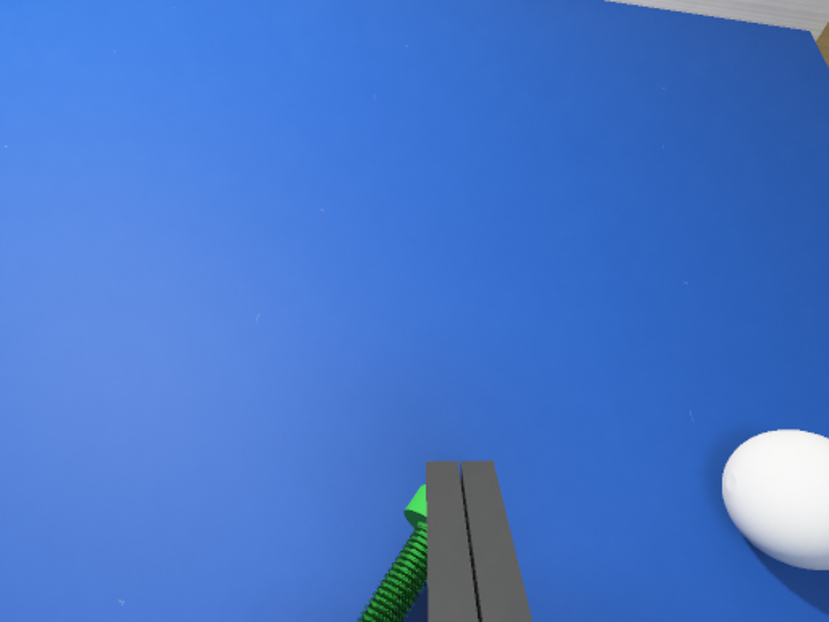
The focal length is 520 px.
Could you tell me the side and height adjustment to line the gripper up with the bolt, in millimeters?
left by 18, down by 56
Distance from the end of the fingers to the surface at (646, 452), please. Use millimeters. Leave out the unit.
142
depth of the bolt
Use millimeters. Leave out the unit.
200
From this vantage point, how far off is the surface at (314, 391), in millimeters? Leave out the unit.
268
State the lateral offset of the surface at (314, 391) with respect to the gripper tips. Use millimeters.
left by 66
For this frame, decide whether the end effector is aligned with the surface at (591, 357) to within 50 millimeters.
No.
